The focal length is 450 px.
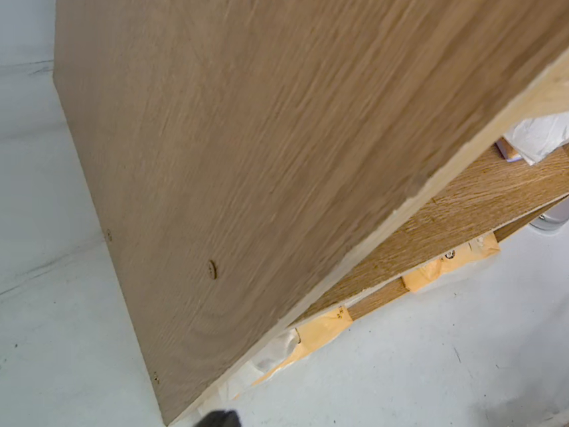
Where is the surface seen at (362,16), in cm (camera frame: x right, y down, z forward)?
(1.6, -3.9, 9.0)

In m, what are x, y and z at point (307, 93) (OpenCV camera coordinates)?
(0.006, -0.028, 0.113)

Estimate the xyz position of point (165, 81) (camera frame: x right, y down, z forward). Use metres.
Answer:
(-0.044, -0.050, 0.193)

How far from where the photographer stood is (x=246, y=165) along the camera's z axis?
0.151m

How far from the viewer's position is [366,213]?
0.108 meters

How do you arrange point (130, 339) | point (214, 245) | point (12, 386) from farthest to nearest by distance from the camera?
point (130, 339) > point (12, 386) > point (214, 245)

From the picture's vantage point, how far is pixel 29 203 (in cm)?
35.6

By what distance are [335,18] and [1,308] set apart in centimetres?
29.9

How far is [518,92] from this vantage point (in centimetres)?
6.8

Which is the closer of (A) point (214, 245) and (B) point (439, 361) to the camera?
(A) point (214, 245)

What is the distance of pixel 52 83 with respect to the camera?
0.400 metres

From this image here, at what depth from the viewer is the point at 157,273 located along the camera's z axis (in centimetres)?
26.4

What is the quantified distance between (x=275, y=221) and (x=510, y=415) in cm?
39.5

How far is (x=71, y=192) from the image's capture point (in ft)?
1.206

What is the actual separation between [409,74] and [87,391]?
0.300 m

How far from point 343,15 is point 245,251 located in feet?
0.308

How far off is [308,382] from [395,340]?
0.090 m

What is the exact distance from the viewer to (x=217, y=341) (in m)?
0.212

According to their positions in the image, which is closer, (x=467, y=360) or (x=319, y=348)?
(x=319, y=348)

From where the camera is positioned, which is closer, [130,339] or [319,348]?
[130,339]

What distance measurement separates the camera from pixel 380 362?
0.391 m

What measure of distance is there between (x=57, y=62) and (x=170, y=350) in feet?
0.708

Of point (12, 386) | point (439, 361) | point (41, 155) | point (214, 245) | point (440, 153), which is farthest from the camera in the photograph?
point (439, 361)
